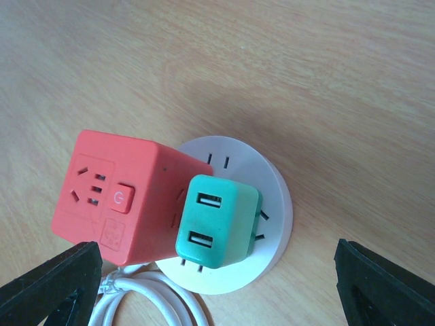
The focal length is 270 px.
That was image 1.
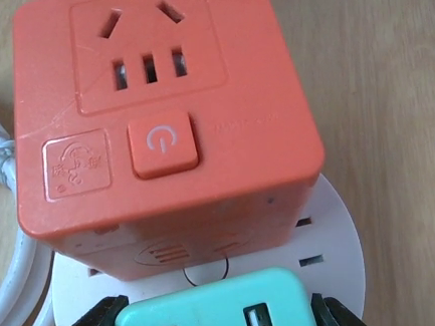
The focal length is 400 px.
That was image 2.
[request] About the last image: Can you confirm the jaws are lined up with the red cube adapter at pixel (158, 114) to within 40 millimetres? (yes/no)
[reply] no
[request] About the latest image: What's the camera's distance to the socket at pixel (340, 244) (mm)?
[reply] approximately 124 millimetres
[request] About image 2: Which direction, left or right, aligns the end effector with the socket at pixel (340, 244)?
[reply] right
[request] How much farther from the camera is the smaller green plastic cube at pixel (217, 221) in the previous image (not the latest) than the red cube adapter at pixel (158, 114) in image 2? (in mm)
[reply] 42 millimetres
